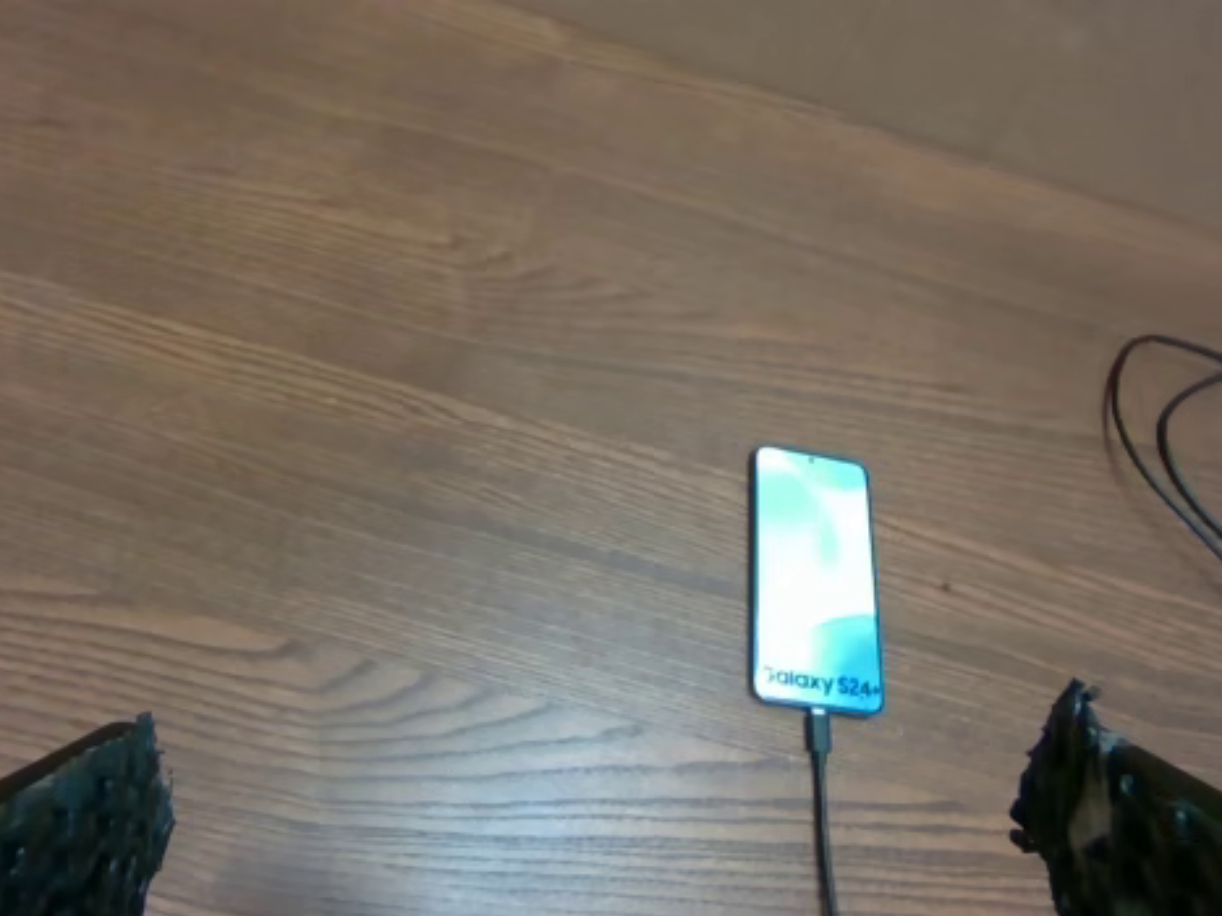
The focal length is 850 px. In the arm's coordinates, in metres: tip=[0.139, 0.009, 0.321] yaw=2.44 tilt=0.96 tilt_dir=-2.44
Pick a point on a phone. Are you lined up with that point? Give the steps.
Phone: at (817, 652)
Where the gripper would land, going straight down: (395, 880)
Error right in the image ~ 0.216 m
Error up in the image ~ 0.117 m
Image right, in the arm's axes = (cos(yaw), sin(yaw)) = (cos(2.44), sin(2.44)) = (-0.764, 0.645)
Image up, in the arm's axes = (-sin(yaw), cos(yaw)) = (-0.645, -0.764)
Move = error right * image right + error up * image up = 0.216 * (-0.764, 0.645) + 0.117 * (-0.645, -0.764) = (-0.240, 0.050) m
New position = tip + move = (0.139, 0.009) + (-0.240, 0.050) = (-0.101, 0.059) m
Length of the move = sqrt((-0.240)**2 + 0.050**2) = 0.245 m
Lined up (within 0.02 m)? 0.245 >= 0.02, so no
